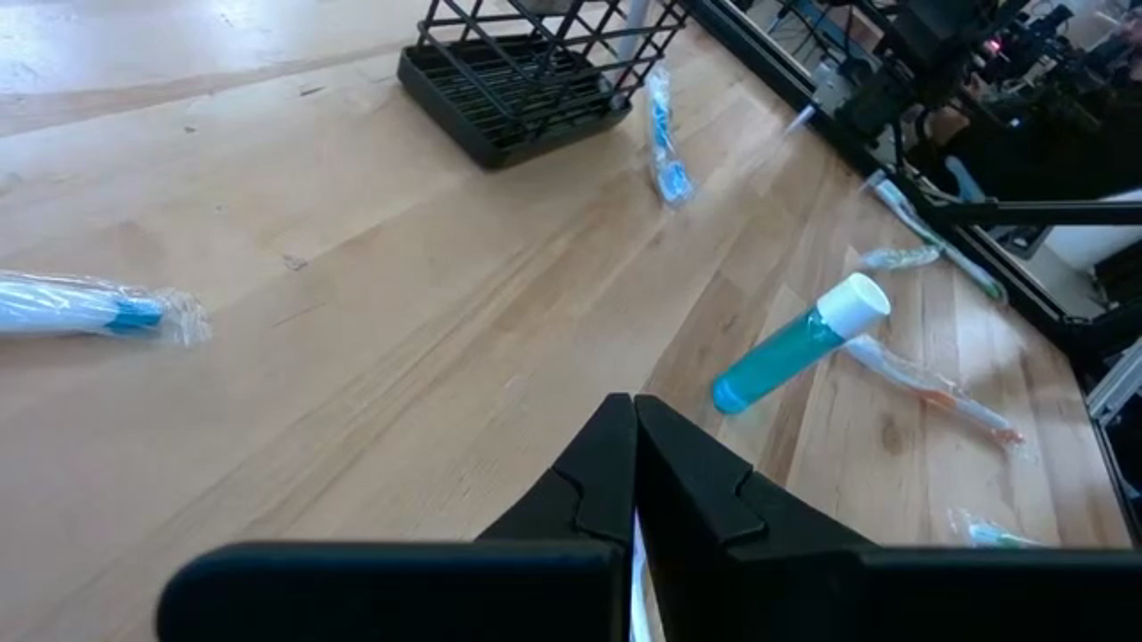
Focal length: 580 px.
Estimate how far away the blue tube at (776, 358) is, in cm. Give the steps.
True size ≈ 5.9 cm
Edge pixels: (713, 401), (826, 326)
Apparent size = √((826 - 713)² + (401 - 326)²) = 136 px
Distance from the camera = focal length · true size / apparent size = 580 · 5.9 / 136 = 25.2 cm
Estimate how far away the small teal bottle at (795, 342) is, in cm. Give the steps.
True size ≈ 1.9 cm
Edge pixels: (785, 327), (810, 364)
Apparent size = √((810 - 785)² + (364 - 327)²) = 45 px
Distance from the camera = focal length · true size / apparent size = 580 · 1.9 / 45 = 24.5 cm
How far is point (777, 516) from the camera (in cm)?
6.2
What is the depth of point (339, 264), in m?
0.20
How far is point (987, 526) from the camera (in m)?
0.33
